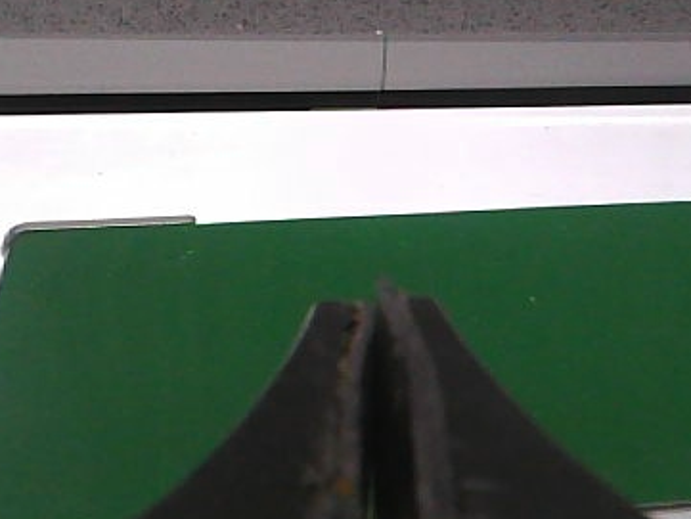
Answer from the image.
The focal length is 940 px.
The range from the camera to the green belt located at [674, 305] is 38.0 centimeters.
The segment joining the green belt located at [674, 305] and pixel [479, 75] has a length of 26.3 centimeters.
In camera coordinates, pixel [437, 378] has a depth of 9.8 centimeters.
Between pixel [247, 257] and pixel [515, 447], the one that lies farther from the camera is pixel [247, 257].
The estimated depth of pixel [479, 75] from the camera is 60.0 centimeters.
Pixel [358, 313] is at a depth of 11.8 centimeters.
The z-distance from the camera to pixel [274, 115] is 59.5 centimeters.
In camera coordinates, pixel [207, 148] has a depth of 56.8 centimeters.
